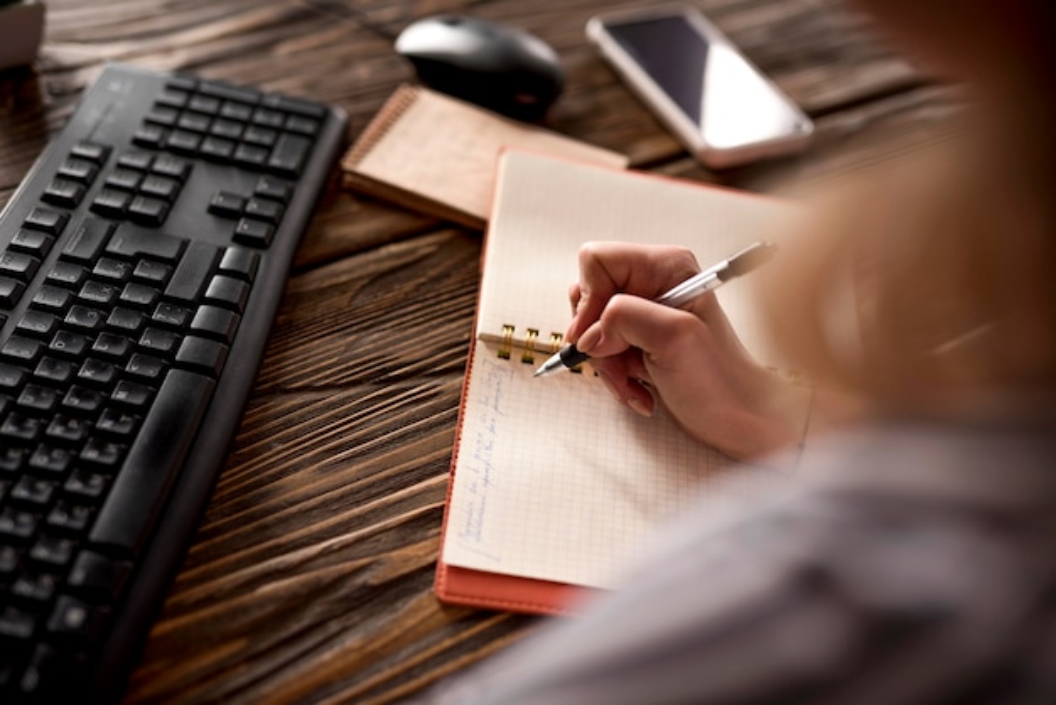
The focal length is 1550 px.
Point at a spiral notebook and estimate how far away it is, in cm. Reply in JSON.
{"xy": [567, 425], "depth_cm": 76.2}
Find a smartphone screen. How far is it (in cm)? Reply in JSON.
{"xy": [709, 81], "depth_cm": 96.9}
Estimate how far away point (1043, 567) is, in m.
0.531
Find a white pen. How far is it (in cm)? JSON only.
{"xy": [678, 297], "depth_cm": 77.3}
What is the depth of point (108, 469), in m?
0.671
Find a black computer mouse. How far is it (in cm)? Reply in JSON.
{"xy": [484, 63], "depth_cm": 92.0}
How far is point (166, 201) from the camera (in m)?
0.786
